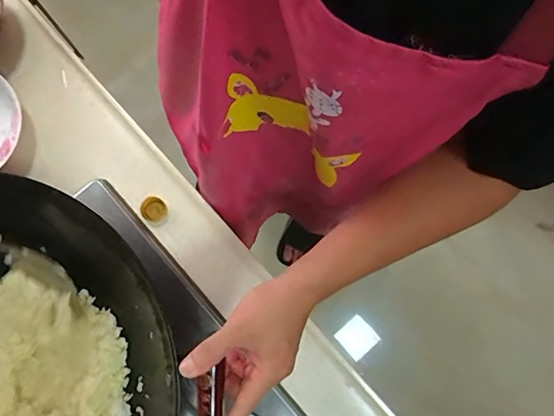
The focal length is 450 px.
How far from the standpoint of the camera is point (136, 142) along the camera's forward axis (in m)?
0.684

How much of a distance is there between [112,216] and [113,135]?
0.124 meters

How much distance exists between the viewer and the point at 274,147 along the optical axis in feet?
1.649

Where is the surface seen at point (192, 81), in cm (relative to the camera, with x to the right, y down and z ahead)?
(-8.2, -12.3, 43.9)

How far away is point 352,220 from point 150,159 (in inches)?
14.36

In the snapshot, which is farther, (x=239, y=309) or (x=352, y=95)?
(x=239, y=309)

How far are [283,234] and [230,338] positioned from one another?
1.087m

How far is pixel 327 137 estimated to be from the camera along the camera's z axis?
38.2cm

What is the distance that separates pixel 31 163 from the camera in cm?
67.1

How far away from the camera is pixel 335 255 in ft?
1.418

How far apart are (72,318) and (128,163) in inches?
10.31

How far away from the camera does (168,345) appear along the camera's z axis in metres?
0.446

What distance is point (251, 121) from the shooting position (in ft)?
1.535

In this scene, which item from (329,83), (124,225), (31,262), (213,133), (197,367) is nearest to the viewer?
(329,83)

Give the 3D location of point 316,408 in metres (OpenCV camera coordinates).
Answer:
(0.079, 0.404, 0.910)

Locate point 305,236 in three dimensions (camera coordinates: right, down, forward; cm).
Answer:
(9.4, 9.4, 148.7)

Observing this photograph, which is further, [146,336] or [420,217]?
[146,336]

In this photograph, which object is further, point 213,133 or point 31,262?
point 31,262

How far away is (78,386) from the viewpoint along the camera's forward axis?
515 mm

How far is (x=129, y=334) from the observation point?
52.7 centimetres

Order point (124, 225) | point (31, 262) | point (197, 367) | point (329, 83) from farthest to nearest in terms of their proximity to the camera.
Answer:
point (124, 225) > point (31, 262) > point (197, 367) > point (329, 83)

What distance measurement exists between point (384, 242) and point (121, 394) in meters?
0.342

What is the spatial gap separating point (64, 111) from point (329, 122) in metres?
0.511
